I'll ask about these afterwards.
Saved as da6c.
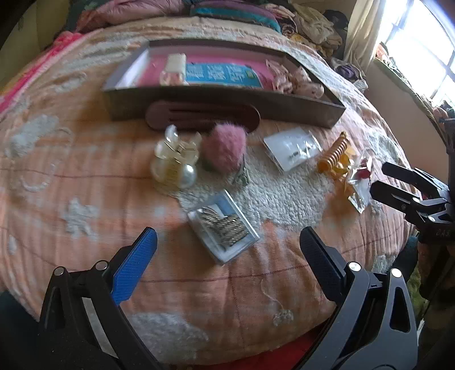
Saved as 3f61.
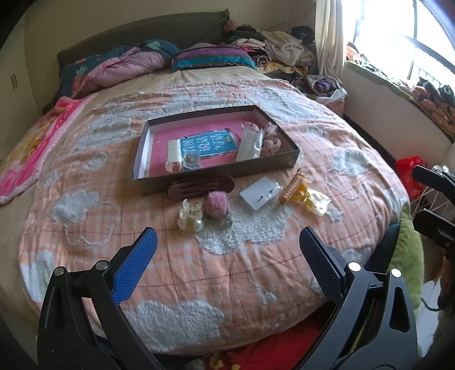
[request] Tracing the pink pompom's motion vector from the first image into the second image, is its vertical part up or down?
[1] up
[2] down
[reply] [2]
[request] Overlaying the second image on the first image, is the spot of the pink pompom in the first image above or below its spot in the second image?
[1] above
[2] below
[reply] [1]
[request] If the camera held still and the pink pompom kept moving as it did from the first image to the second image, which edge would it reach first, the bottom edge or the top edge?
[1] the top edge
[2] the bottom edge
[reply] [2]
